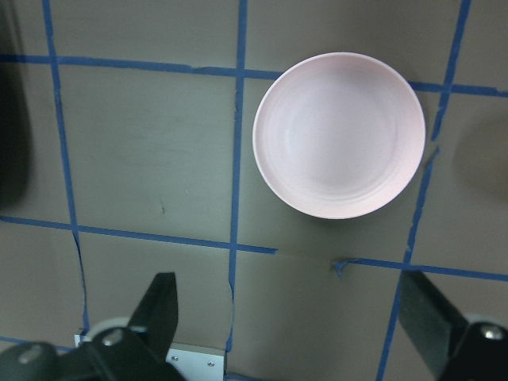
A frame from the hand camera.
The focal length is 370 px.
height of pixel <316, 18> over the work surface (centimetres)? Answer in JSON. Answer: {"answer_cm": 0}
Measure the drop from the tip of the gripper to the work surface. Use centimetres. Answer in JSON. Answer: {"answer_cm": 32}
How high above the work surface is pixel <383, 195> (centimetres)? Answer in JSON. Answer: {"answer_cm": 2}
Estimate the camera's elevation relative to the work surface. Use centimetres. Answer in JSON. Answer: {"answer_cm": 46}
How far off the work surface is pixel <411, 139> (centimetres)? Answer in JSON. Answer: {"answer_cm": 2}
